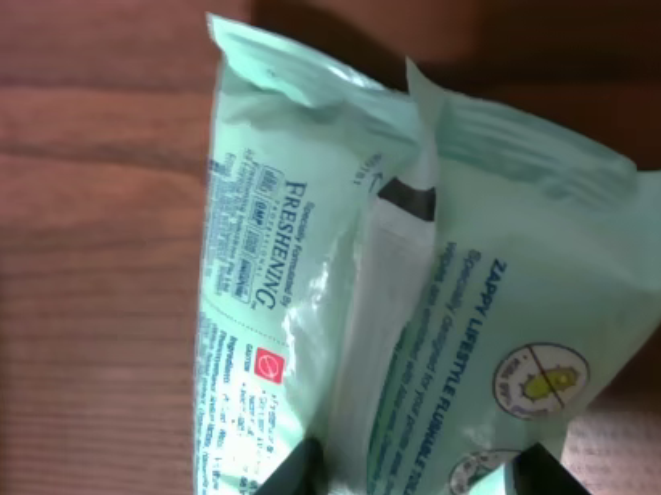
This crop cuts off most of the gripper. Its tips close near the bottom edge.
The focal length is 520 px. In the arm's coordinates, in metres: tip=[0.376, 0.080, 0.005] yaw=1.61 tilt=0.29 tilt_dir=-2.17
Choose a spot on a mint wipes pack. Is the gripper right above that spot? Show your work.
Mint wipes pack: pixel (454, 257)
Going straight down, the gripper lands at: (399, 478)
Gap right in the image ≈ 0.009 m
Gap up in the image ≈ 0.042 m
Image right, in the arm's axes = (cos(yaw), sin(yaw)) = (cos(1.61), sin(1.61)) = (-0.039, 0.999)
Image up, in the arm's axes = (-sin(yaw), cos(yaw)) = (-0.999, -0.039)
Move = gap right · image right + gap up · image up = 0.009 · (-0.039, 0.999) + 0.042 · (-0.999, -0.039) = (-0.042, 0.007) m
New position = tip + move = (0.376, 0.080) + (-0.042, 0.007) = (0.334, 0.087) m
Length of the move = √((-0.042)² + 0.007²) = 0.043 m
Lined up (within 0.02 m)? 0.043 ≥ 0.02, so no
